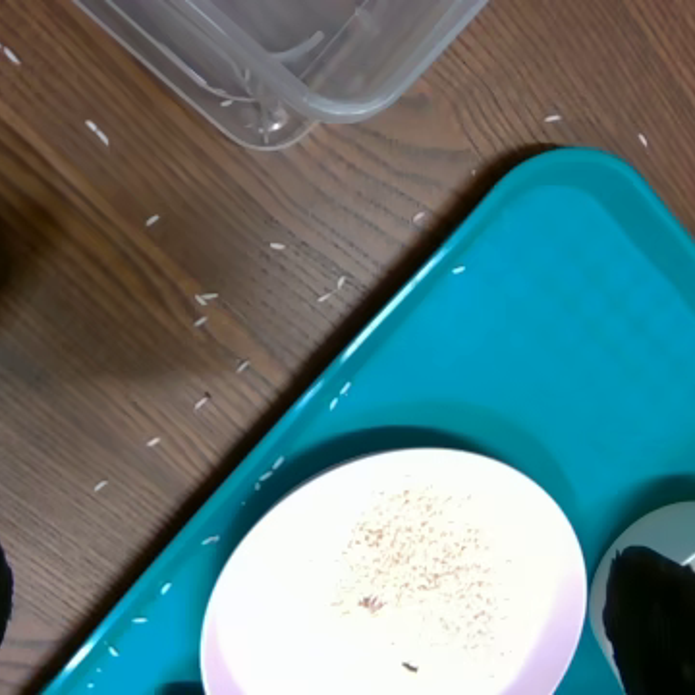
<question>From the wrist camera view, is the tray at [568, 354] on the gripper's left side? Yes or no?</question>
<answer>no</answer>
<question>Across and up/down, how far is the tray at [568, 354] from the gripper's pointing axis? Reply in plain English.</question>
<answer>The alignment correction needed for the tray at [568, 354] in the gripper frame is 12 centimeters to the right and 6 centimeters down.</answer>
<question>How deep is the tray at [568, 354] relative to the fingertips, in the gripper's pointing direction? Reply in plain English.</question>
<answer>In the gripper's forward direction, the gap from the tips to the tray at [568, 354] measures 19 centimeters.</answer>
